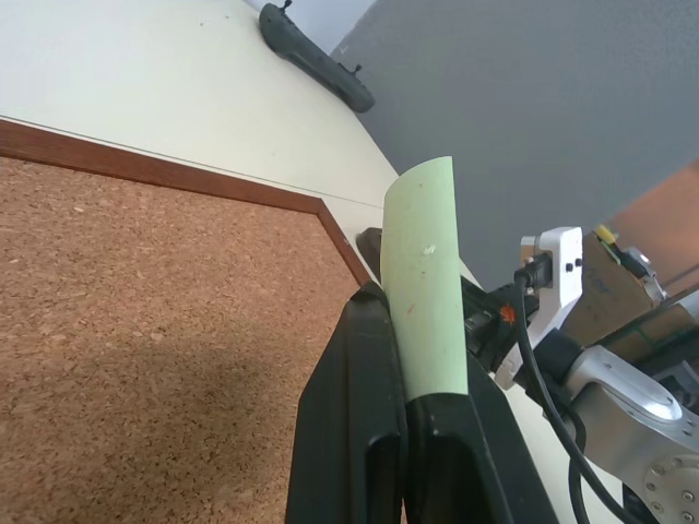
the point at [363, 242] camera depth: 365 mm
the point at [265, 63] → the point at [56, 197] length: 396 mm
closest to lens, the point at [265, 63] or the point at [80, 237]: the point at [80, 237]
range to the point at [91, 384]: 125 mm
sensor-to-point at [382, 354] distance: 66 mm
closest between the point at [56, 197] and the point at [74, 445]: the point at [74, 445]
